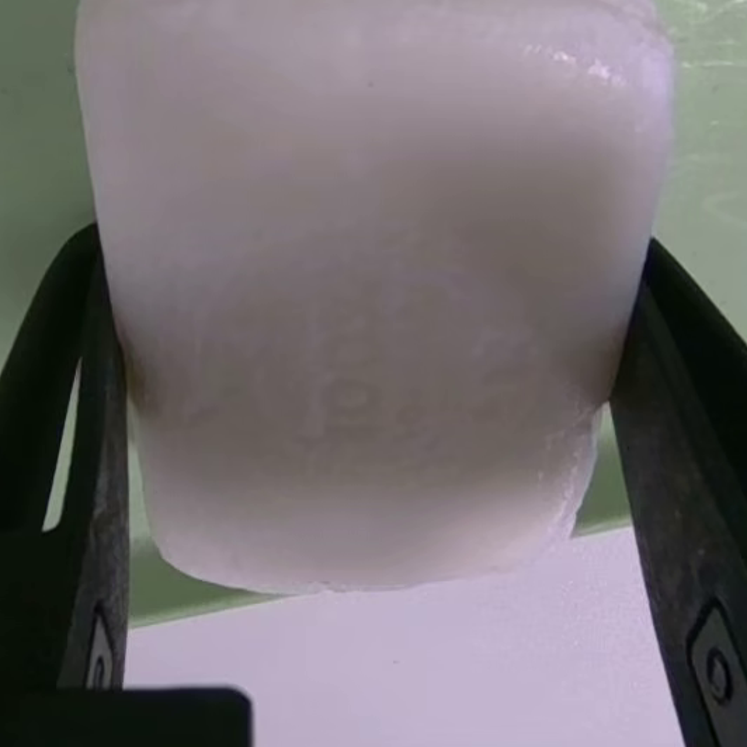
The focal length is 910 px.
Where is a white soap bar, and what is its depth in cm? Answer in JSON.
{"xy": [377, 90], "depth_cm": 9.2}
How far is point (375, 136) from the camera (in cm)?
9.4
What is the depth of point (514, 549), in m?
0.12
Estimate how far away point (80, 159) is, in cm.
11.7
